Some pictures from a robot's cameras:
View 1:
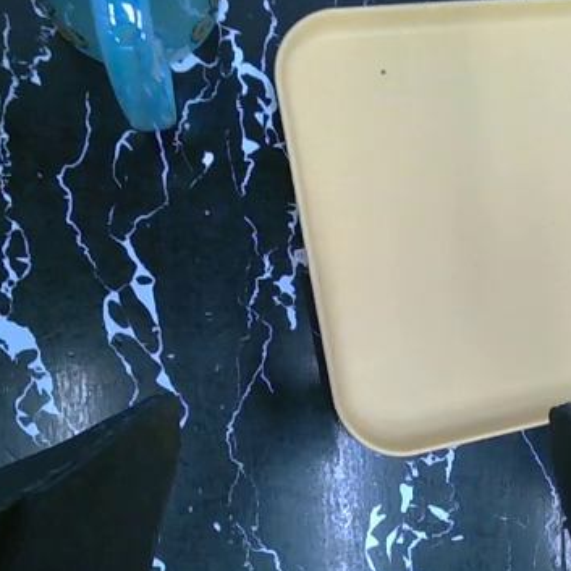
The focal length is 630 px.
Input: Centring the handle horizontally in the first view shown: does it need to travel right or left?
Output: Right
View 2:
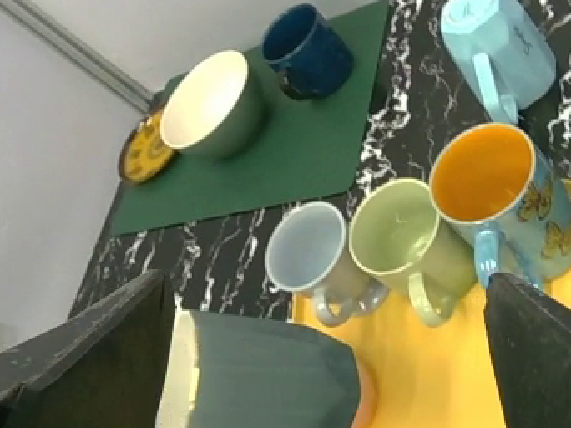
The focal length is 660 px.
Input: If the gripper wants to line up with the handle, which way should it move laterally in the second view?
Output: Right
